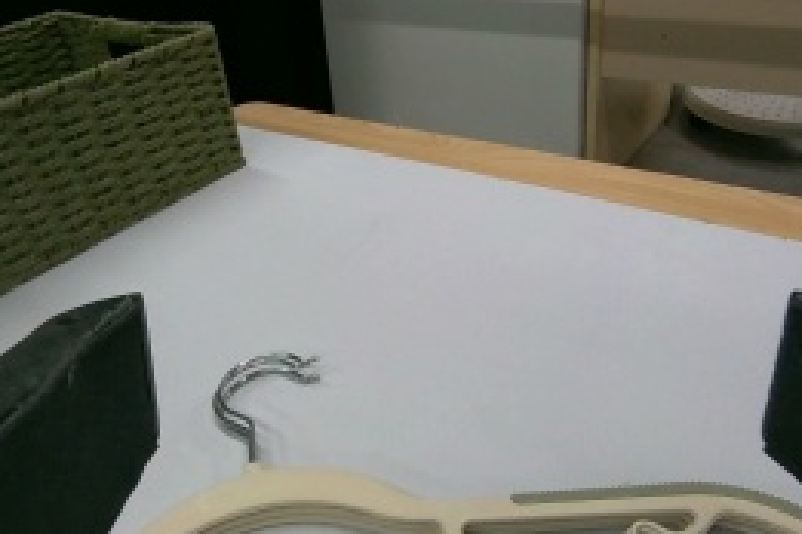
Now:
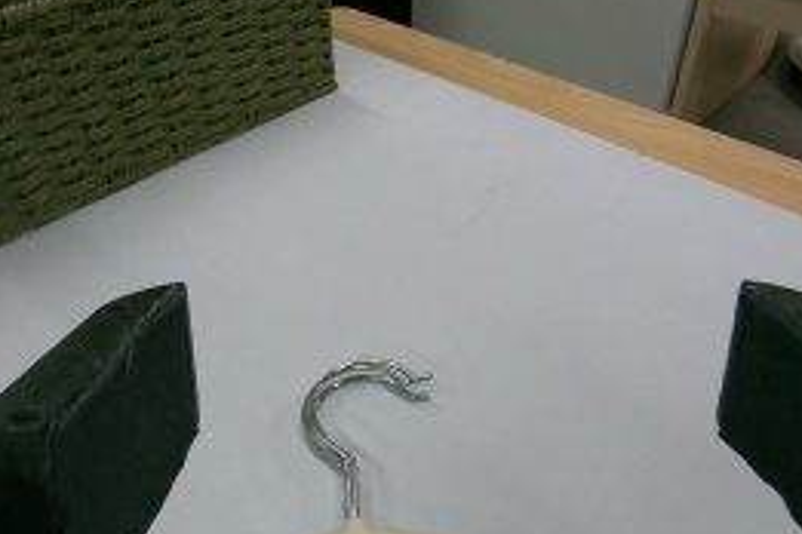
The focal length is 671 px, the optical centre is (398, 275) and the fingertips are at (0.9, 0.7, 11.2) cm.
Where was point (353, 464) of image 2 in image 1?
[252, 431]
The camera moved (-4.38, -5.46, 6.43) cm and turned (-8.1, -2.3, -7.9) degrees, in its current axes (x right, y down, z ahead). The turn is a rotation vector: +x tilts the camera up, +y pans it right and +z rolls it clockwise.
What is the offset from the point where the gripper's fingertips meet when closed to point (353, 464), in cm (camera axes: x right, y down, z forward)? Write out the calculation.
Match in image 1: (252, 431)
Lens distortion: small
With the camera's turn undone = (252, 431) rotated by (8.1, 2.3, 7.9) degrees = (270, 314)
Shift in y = 314 - 464 = -150 px
Pixels from centre = 314 - 275 = 39 px
Depth = (focal length × move down - pixels from centre × move ahead) / shift = (671 × (-5.46) - 39 × 6.43) / (-150) = (-3663.66 - 250.77) / (-150) = -3914.43 / (-150) = 26.1 cm
Right of the camera = (x - centre x) × depth / focal length = (353 - 398) × 26.1 / 671 = -1.8 cm
Down from the camera = (y - centre y) × depth / focal length = (464 - 275) × 26.1 / 671 = 7.4 cm
Offset = (right, down, depth) - fingertips = (-1.8, 7.4, 26.1) - (0.9, 0.7, 11.2) = (-2.7, 6.7, 14.9) cm
Between the fingers? no
